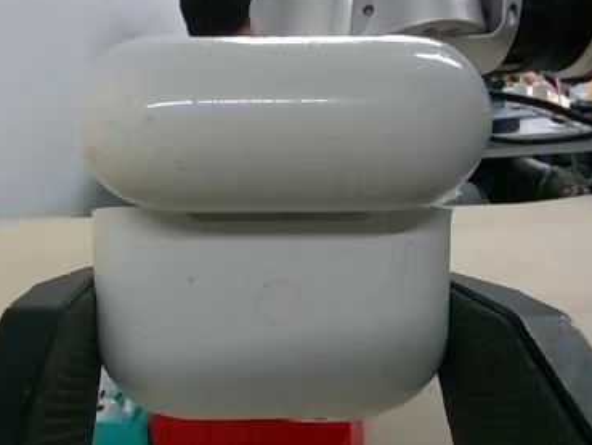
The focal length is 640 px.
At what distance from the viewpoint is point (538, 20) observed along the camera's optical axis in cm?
30.8

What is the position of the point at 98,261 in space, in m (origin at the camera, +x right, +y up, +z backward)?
(-0.028, -0.005, -0.088)

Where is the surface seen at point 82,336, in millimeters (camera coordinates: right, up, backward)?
(-29, -15, -82)

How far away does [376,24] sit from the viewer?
0.301 meters

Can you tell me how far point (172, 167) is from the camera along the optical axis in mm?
75

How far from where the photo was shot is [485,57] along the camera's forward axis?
0.310 metres

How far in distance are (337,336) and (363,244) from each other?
1.2cm

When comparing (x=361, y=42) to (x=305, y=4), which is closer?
(x=361, y=42)

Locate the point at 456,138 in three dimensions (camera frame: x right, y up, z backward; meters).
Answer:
(0.019, 0.010, -0.079)

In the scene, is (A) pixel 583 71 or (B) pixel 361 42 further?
(A) pixel 583 71

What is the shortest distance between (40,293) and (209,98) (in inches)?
1.44

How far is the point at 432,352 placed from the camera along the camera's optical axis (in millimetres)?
87

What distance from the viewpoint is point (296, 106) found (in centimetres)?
7.6

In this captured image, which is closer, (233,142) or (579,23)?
(233,142)

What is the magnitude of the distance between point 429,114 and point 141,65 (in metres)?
0.035

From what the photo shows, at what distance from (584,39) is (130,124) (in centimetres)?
29.7

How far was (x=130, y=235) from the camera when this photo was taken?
8.3 cm

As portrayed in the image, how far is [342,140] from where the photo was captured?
76 millimetres

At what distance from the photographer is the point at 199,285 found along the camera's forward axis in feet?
0.269

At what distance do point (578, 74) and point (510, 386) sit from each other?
29.7 cm
